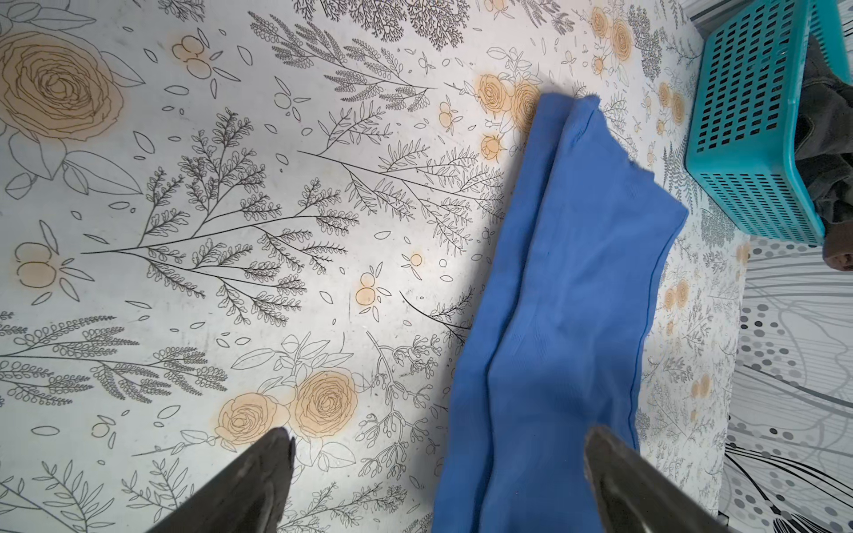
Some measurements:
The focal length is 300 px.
Left or right of the claw is the cloth at x=561, y=369? right
How far into the scene is the cloth at x=561, y=369, counting from the camera, in mm? 265
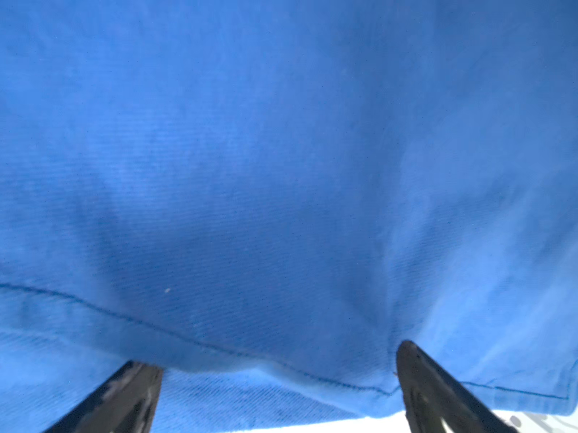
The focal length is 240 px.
Left or right of the claw is the cloth at x=244, y=191? left
How far into the scene is the cloth at x=244, y=191, counting from the camera, in mm? 84
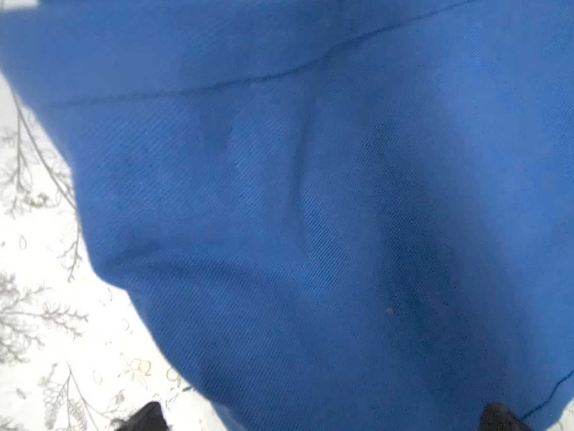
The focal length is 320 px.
Left or right of the claw is the cloth at x=376, y=148? right
How far into the scene is the cloth at x=376, y=148, counting from the camera, in mm? 149
